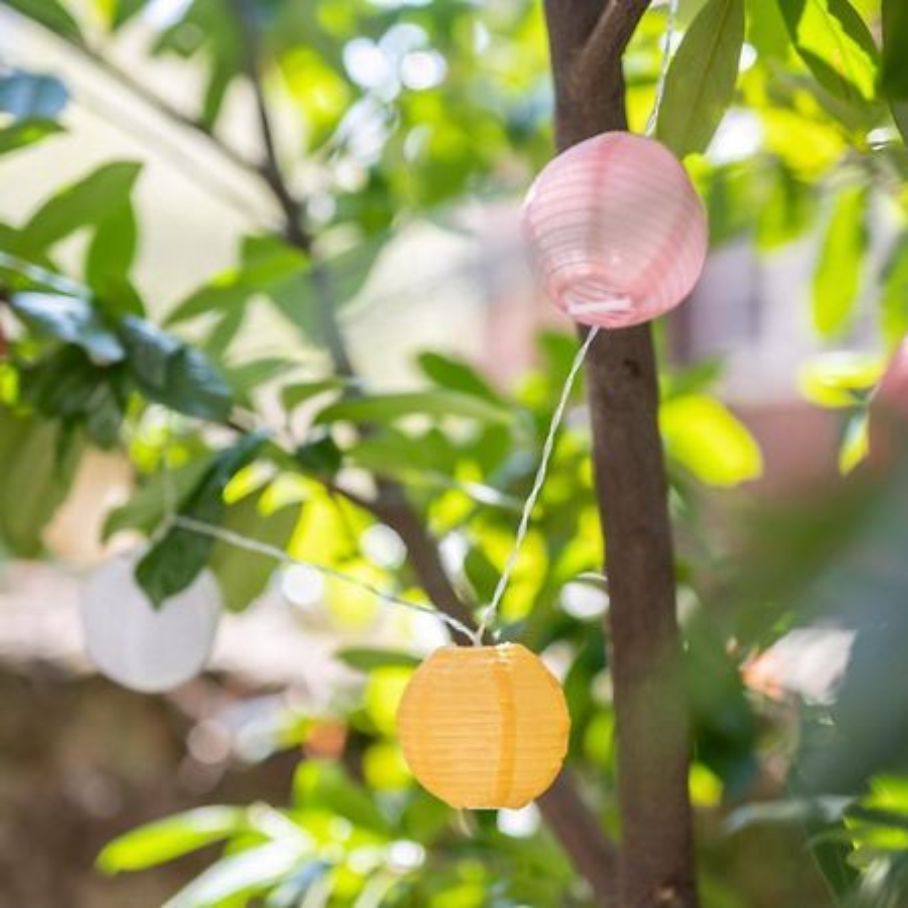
<question>which is deeper the orange paper lantern at (485, 725) or the point at (771, 126)</question>
<answer>The point at (771, 126).</answer>
<question>What's nearer the camera in this picture, the white paper lantern at (148, 628) or the point at (814, 5)?</question>
<answer>The point at (814, 5).</answer>
<question>camera to the point at (107, 184) distance pls</question>
<answer>About 130.9cm.</answer>
<question>Can you tell how far the pink paper lantern at (616, 231) is from the camera?</question>
<answer>About 96.5cm.</answer>
